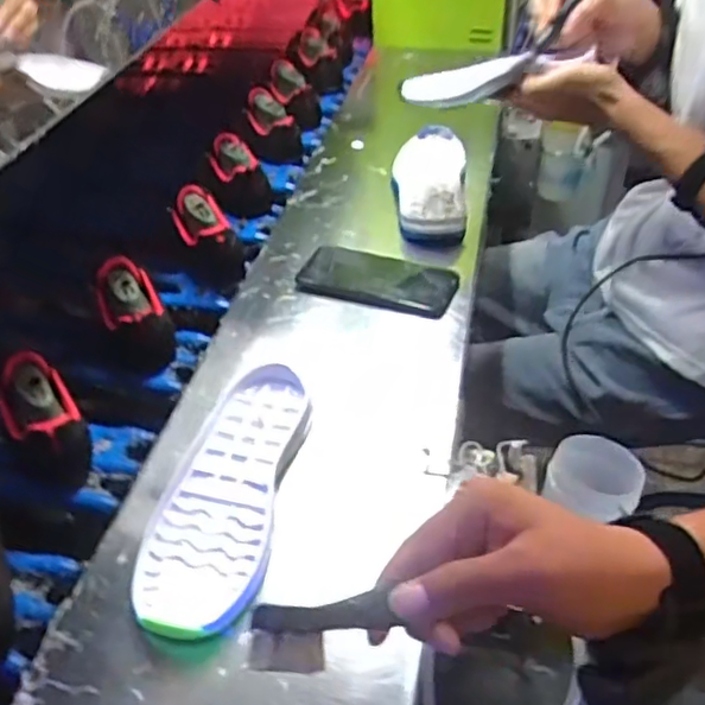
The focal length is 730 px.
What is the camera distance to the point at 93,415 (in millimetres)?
663

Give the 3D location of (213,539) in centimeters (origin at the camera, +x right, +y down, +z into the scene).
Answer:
(-9.9, 13.3, 51.4)

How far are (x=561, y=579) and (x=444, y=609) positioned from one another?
0.054 metres

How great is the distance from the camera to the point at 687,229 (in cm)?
79.8

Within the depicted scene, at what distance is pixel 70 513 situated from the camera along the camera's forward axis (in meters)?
0.605

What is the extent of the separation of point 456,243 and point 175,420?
1.206 feet

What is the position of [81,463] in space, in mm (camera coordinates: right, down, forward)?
(-237, 97, 628)

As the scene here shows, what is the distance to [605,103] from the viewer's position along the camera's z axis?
70.3cm

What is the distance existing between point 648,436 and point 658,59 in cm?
41.6

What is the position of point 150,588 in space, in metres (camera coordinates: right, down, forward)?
(-0.136, 0.159, 0.485)

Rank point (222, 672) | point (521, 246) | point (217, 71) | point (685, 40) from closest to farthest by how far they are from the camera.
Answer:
point (222, 672)
point (685, 40)
point (521, 246)
point (217, 71)

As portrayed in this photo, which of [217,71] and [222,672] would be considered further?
[217,71]

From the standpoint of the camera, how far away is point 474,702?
22.51 inches

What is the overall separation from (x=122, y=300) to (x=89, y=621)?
305 mm

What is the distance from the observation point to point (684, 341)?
2.531 ft

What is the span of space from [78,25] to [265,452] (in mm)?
984

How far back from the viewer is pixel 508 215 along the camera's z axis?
1.279 meters

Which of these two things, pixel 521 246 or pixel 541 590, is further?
pixel 521 246

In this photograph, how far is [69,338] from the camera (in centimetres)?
74.4

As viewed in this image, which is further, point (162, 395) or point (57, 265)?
point (57, 265)

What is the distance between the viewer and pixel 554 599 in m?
0.328

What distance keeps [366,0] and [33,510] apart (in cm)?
116.8

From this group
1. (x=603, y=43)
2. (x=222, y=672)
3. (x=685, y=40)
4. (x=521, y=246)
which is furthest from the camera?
(x=521, y=246)
